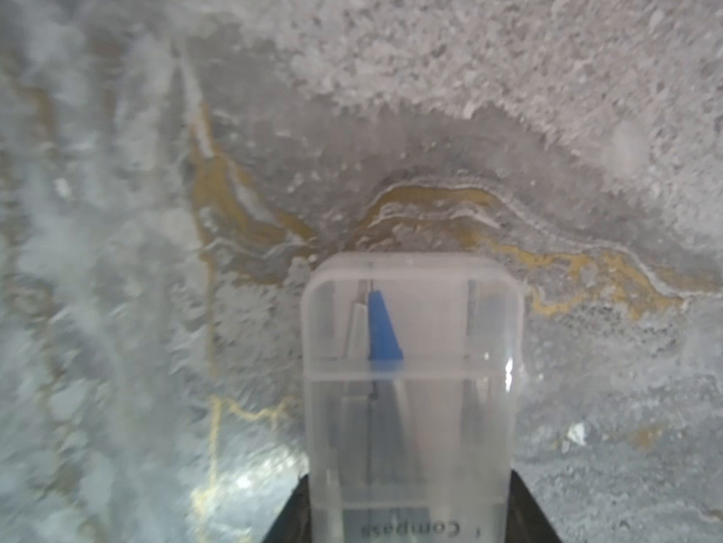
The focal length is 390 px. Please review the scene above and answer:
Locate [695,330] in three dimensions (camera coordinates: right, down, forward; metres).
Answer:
(0.091, 0.015, 0.096)

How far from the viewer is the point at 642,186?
8.8cm

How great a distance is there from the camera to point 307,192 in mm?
91

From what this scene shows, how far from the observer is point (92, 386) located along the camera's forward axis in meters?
0.103

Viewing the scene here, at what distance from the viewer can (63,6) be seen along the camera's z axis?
8.5cm

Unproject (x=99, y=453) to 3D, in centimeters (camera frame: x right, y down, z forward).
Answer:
(-6.5, 4.3, 10.7)

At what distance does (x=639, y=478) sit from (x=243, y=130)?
13.8cm

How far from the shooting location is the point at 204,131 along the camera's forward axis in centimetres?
8.9

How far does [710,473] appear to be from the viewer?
0.346ft

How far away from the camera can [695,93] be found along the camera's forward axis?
0.274ft

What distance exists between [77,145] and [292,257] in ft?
0.161

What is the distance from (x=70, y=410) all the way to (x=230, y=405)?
3.8 centimetres

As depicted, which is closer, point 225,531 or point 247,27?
point 247,27

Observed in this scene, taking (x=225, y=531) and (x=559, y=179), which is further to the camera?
(x=225, y=531)

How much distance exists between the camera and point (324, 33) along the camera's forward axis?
0.084m

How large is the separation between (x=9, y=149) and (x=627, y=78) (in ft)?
0.447
